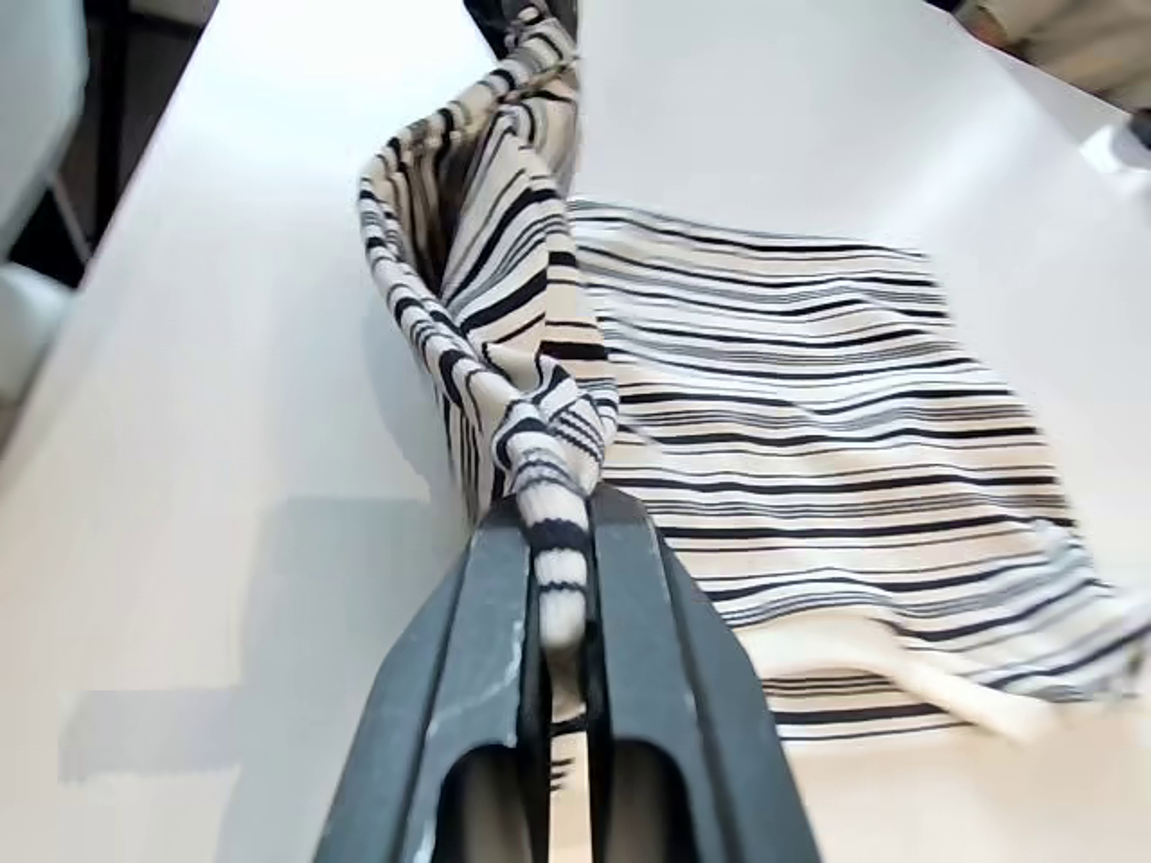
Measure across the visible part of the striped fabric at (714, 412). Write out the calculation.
Real size: about 23.5 cm
Endpoints: (500, 67), (911, 728)
Apparent size = sqrt((911 - 500)^2 + (728 - 67)^2) = 778 px
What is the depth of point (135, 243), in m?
0.197
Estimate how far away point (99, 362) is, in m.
0.170
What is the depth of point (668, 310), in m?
0.249
